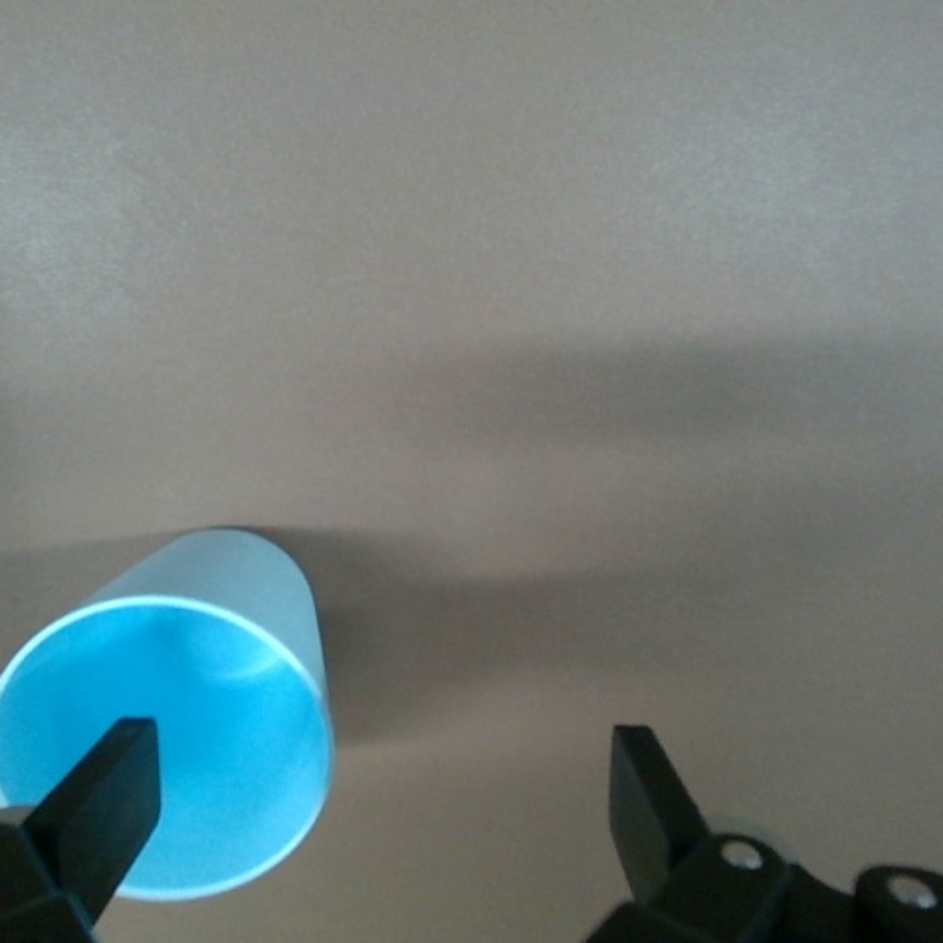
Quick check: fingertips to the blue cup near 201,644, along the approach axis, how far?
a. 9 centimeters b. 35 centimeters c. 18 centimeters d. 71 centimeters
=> a
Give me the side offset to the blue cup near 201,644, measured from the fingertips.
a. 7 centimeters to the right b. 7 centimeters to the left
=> b
